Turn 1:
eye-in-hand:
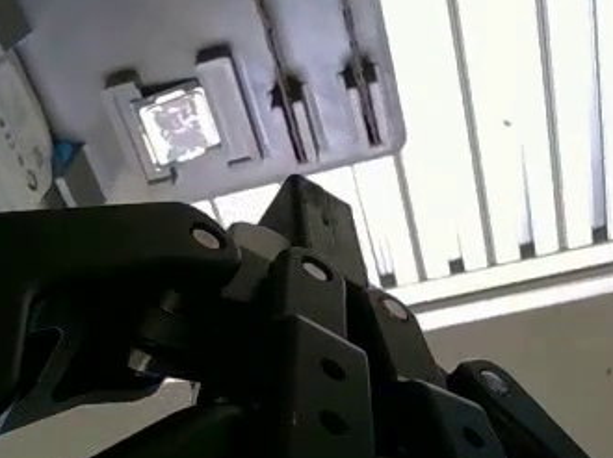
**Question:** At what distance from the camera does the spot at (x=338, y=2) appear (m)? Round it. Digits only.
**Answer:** 0.34

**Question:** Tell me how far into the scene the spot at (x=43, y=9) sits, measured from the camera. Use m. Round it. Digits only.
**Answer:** 0.34

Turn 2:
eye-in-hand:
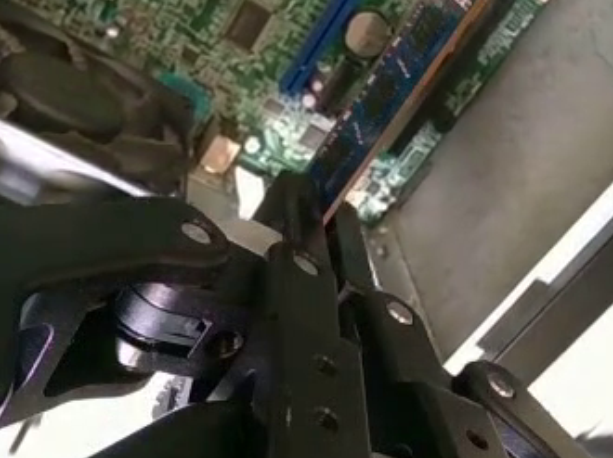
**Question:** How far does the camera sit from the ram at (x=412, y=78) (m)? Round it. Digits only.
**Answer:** 0.15

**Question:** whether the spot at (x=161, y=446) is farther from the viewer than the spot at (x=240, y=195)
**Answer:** No

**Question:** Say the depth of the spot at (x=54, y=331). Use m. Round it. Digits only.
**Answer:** 0.09

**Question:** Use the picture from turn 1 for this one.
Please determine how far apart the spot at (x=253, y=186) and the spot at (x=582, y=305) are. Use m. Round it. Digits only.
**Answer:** 0.21

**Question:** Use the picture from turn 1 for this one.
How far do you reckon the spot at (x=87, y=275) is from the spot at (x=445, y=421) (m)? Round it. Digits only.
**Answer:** 0.05

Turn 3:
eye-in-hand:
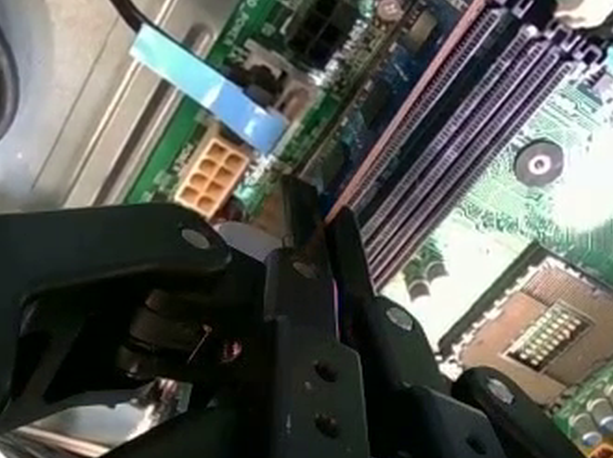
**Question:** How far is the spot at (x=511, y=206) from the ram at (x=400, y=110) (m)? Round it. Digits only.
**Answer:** 0.04

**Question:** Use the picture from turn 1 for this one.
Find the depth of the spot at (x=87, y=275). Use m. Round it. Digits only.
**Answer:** 0.09

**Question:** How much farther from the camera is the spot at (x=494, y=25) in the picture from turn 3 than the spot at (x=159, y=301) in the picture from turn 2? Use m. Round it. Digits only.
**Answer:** 0.05

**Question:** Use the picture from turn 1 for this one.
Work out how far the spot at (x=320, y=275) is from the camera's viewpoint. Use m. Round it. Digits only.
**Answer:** 0.12

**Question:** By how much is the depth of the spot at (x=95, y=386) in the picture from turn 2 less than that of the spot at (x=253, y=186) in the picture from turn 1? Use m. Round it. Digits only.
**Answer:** 0.28

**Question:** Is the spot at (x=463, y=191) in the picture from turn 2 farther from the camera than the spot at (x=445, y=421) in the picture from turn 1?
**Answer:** Yes

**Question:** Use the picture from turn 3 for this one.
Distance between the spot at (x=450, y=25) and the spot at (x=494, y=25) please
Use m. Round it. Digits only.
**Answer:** 0.01

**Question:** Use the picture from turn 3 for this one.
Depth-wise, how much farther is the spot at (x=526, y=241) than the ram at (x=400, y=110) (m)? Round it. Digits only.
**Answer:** 0.03

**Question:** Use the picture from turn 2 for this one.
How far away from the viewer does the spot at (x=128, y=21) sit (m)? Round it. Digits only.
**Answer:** 0.32

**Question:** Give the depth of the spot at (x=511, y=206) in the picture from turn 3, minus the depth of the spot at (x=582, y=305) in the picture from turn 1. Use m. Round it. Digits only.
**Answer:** -0.26

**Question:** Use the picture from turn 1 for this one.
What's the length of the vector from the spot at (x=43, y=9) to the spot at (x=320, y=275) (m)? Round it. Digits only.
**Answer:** 0.27

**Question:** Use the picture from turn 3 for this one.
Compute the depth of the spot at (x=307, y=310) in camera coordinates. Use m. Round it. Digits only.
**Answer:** 0.11

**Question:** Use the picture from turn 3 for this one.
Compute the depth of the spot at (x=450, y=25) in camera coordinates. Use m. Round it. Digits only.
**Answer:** 0.16

